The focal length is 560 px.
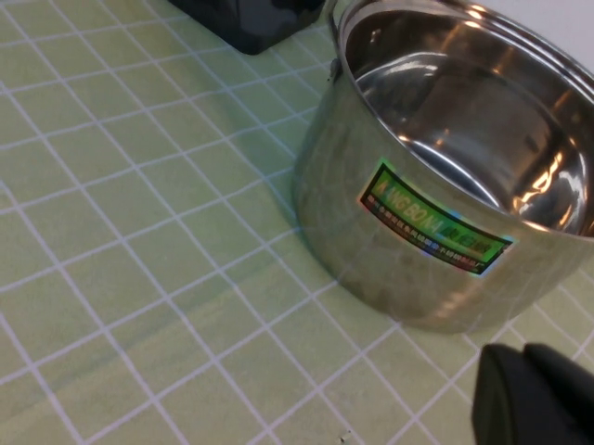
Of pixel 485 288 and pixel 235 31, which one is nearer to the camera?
pixel 485 288

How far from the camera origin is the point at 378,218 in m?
0.333

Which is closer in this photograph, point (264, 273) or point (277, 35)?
point (264, 273)

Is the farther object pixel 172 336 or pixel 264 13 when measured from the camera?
pixel 264 13

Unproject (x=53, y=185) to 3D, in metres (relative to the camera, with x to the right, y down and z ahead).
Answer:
(-0.151, -0.031, 0.355)

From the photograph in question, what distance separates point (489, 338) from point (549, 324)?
0.066m

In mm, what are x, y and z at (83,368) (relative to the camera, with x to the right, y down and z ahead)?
(-110, 70, 296)

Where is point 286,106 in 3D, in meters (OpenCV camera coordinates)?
(-0.008, -0.111, 0.487)

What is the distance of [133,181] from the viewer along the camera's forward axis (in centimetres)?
38.0

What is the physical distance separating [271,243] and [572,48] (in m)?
0.434

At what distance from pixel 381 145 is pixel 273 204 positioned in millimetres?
127

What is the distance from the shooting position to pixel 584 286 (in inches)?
19.05

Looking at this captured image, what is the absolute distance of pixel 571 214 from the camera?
0.420 meters

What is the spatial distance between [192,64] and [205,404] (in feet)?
0.954

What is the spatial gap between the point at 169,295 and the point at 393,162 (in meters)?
0.153

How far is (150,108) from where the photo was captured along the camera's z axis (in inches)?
16.78

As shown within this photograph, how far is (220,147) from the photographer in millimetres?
428

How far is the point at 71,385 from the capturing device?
0.950 feet

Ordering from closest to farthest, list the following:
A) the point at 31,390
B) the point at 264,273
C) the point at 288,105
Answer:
the point at 31,390, the point at 264,273, the point at 288,105

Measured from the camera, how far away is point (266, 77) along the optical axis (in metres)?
0.500

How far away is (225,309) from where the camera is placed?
346mm

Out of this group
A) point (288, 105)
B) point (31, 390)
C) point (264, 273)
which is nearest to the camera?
point (31, 390)

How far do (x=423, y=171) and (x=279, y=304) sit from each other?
0.425 feet
